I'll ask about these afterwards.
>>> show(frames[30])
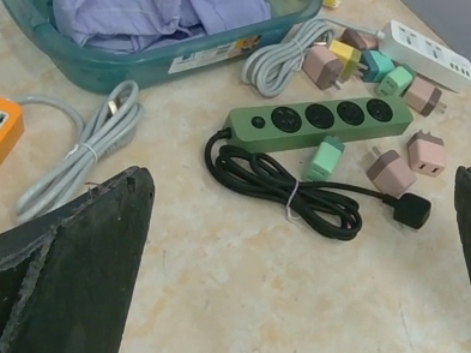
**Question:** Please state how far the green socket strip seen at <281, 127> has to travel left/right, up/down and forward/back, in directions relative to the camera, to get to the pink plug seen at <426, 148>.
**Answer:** right: 7.1 inches, then down: 1.1 inches, then forward: 2.7 inches

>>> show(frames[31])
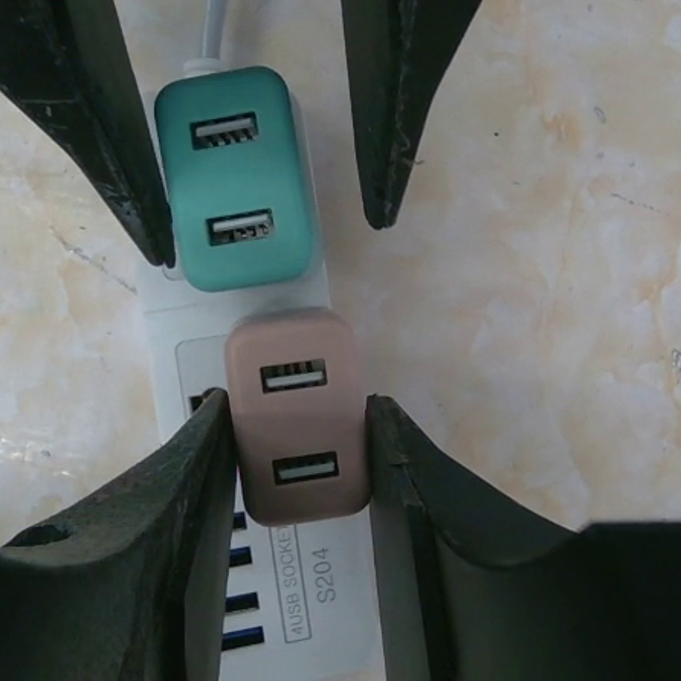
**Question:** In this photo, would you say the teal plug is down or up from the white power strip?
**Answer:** up

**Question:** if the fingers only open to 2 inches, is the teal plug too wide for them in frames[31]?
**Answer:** no

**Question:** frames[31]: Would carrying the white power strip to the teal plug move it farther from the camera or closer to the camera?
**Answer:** closer

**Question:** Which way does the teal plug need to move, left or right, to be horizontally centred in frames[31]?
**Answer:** right

